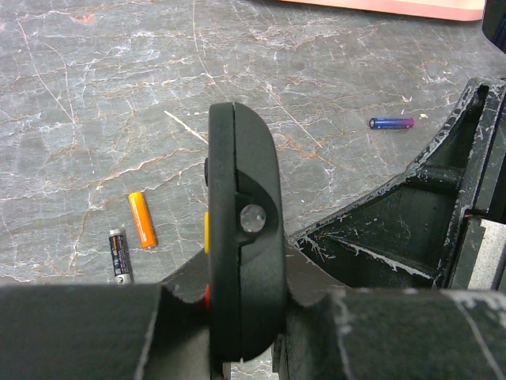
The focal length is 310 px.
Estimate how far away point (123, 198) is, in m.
0.239
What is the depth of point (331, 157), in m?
0.280
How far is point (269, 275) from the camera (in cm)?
7.6
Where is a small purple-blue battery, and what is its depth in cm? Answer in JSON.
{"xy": [376, 123], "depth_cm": 29.4}
